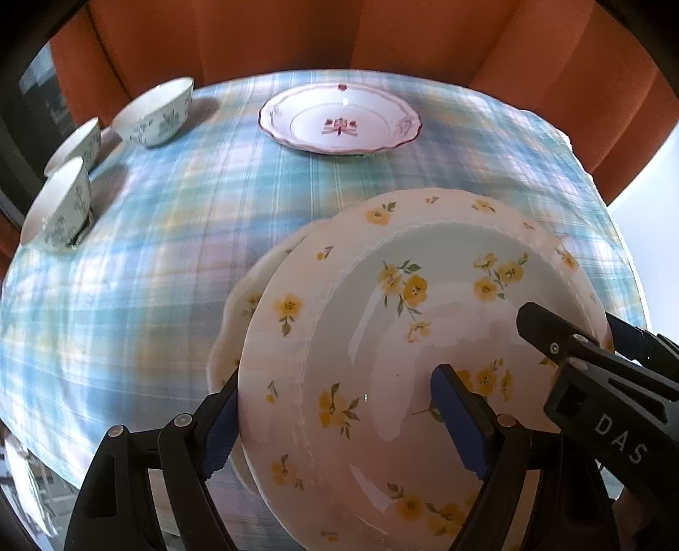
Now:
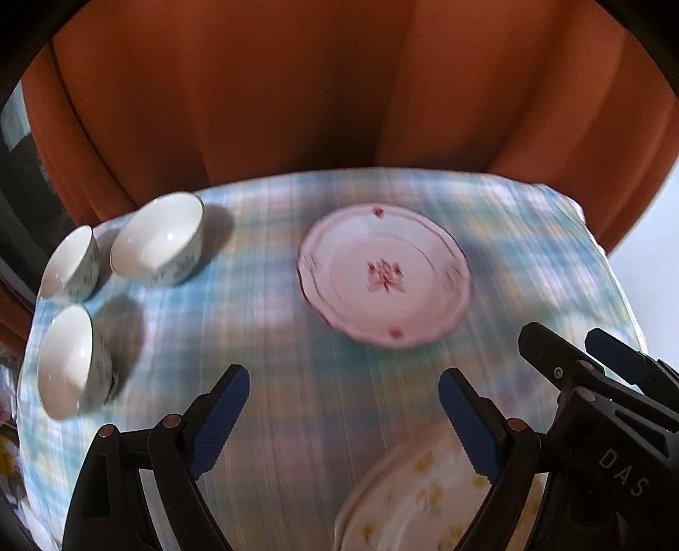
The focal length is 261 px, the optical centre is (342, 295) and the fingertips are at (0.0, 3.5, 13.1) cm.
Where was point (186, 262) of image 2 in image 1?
[171, 116]
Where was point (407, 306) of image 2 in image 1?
[355, 142]
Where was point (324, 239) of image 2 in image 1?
[288, 100]
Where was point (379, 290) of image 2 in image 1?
[331, 133]
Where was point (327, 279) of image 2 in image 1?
[285, 122]
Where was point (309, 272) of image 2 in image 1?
[268, 114]
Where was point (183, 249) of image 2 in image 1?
[170, 102]
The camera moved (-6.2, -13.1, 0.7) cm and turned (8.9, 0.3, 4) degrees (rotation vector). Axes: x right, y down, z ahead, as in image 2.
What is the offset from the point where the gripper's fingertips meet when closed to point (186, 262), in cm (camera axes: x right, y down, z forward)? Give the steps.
In image 1: (171, 116)
Lens distortion: too large to triangulate
Depth ≈ 22.5 cm
Right of the camera ≈ -15.6 cm
Down from the camera ≈ -3.4 cm
Offset = (right, down, depth) - fingertips = (-15.6, -3.4, 22.5) - (0.0, 3.5, 13.1) = (-15.6, -6.9, 9.4) cm
Would the fingertips close on that exact spot? no
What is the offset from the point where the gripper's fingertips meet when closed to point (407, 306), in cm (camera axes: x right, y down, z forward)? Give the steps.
In image 1: (355, 142)
Lens distortion: too large to triangulate
Depth ≈ 26.0 cm
Right of the camera = (x - centre x) · depth / focal length = (407 - 342) · 26.0 / 261 = 6.5 cm
Down from the camera = (y - centre y) · depth / focal length = (306 - 295) · 26.0 / 261 = 1.1 cm
Offset = (right, down, depth) - fingertips = (6.5, 1.1, 26.0) - (0.0, 3.5, 13.1) = (6.5, -2.4, 12.9) cm
Would the fingertips close on that exact spot? no
